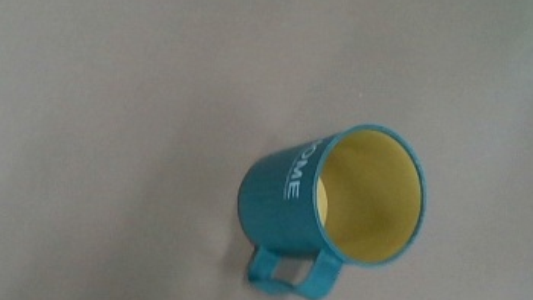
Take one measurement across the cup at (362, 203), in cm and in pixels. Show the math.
Actual size ≈ 11.0 cm
Edges: (252, 240), (424, 184)
Size in the image = √((424 − 252)² + (240 − 184)²) = 181 px
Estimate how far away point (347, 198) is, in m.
0.395
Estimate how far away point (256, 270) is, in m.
0.393
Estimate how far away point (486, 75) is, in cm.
50.8
